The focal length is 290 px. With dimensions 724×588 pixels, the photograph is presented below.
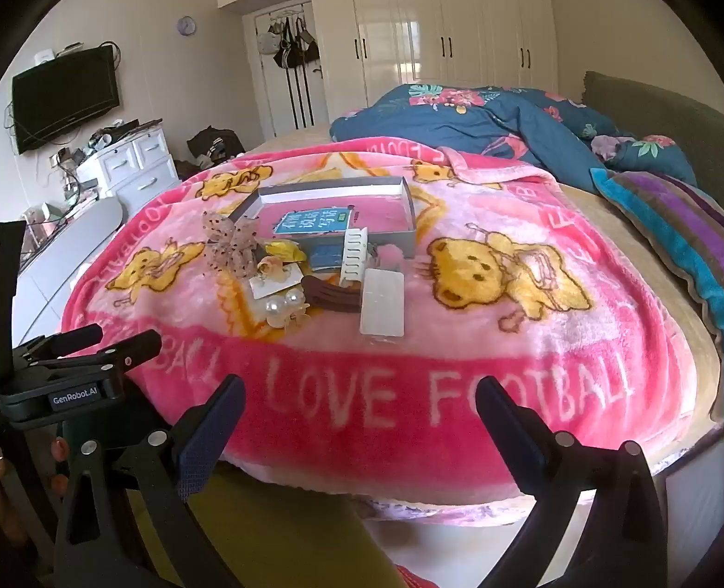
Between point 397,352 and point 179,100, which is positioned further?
point 179,100

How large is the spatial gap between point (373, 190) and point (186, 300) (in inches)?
15.21

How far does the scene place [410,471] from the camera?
0.625ft

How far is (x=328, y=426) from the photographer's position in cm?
21.2

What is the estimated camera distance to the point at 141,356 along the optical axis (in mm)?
134

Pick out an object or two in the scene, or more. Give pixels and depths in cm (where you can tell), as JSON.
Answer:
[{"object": "pink bear-print blanket", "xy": [456, 366], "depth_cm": 23.2}, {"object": "white drawer chest", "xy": [132, 167]}, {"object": "bed", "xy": [609, 255]}]

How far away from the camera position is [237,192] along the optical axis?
2.076 ft

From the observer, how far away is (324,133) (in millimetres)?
1275

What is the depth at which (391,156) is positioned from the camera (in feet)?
2.134

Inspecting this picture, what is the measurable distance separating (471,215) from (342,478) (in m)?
0.416

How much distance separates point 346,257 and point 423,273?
0.309ft

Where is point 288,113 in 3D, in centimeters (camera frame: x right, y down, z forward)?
(-89.9, -223.2, 292.0)

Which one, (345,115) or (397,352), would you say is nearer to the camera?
(397,352)

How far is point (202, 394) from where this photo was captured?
0.750 feet

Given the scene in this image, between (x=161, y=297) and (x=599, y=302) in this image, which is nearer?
(x=599, y=302)

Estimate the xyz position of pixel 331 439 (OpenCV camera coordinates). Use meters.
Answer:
(-0.024, 0.118, 0.207)

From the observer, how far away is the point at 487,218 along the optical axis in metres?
0.421

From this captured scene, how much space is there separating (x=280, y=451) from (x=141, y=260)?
481 millimetres
